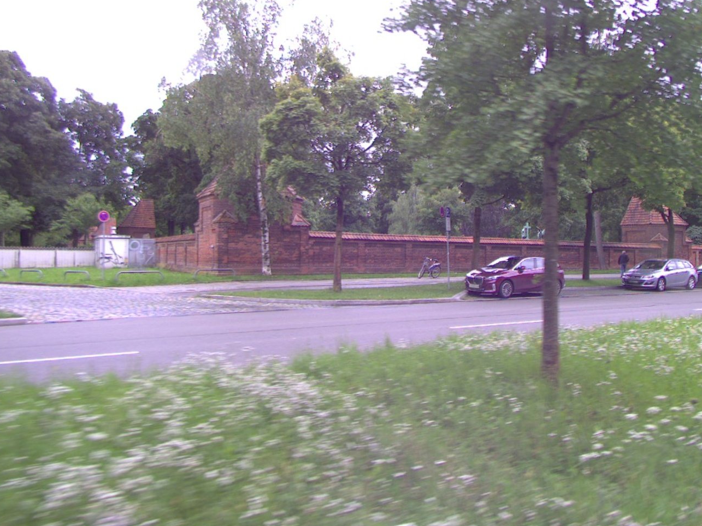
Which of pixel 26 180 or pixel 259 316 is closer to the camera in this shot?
pixel 259 316

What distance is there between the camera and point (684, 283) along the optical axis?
2614 centimetres

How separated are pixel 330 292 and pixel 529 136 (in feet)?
50.0

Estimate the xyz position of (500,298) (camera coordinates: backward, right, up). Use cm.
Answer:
(-1890, 528, -120)

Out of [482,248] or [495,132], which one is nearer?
[495,132]

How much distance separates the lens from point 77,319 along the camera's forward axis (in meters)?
13.5

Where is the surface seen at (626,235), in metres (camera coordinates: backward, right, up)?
(-45.29, 23.70, 2.25)

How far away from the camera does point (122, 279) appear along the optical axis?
22.3 metres

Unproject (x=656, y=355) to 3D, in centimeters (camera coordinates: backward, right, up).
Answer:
(-536, 309, -90)

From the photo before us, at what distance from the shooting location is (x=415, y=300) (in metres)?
18.1

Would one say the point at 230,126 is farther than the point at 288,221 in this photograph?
No

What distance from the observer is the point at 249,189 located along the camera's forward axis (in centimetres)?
2476

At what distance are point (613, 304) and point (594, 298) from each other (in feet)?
8.95

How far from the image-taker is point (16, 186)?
5510 centimetres

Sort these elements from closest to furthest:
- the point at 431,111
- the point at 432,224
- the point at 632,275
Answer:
the point at 431,111 < the point at 632,275 < the point at 432,224

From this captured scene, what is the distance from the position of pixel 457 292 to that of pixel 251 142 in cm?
1057

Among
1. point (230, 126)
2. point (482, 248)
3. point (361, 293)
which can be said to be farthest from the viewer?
point (482, 248)

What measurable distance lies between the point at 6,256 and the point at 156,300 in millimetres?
30045

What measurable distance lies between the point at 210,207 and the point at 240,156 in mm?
4157

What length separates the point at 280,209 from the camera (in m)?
24.5

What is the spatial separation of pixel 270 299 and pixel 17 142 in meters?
45.5

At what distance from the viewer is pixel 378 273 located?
2784 centimetres

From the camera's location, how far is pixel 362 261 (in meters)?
29.5
